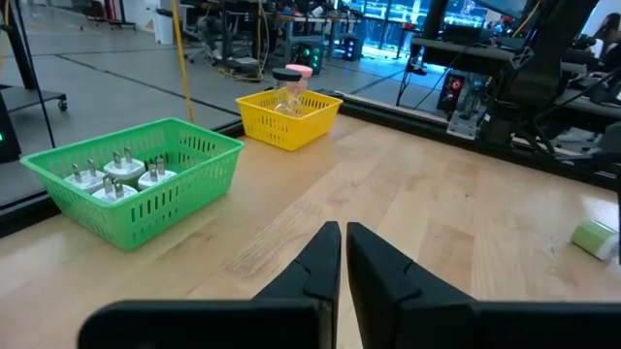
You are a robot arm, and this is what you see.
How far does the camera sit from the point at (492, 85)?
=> It's 55.0 centimetres away.
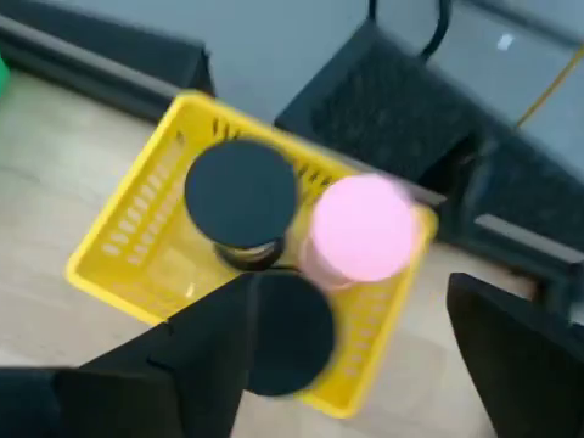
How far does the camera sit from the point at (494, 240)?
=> It's 24.0 centimetres away.
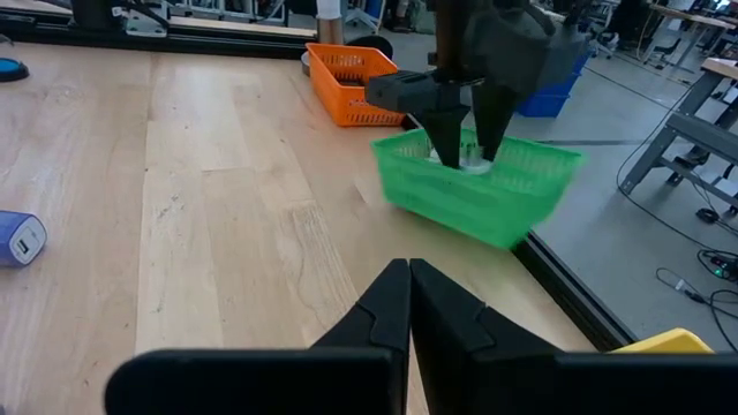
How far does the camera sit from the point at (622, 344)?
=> It's 26.3 centimetres away.
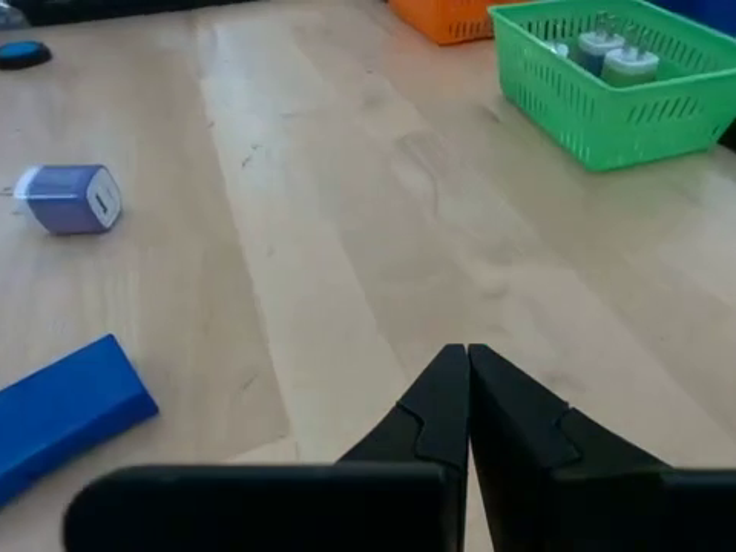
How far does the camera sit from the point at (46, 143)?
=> It's 35.6 centimetres away.
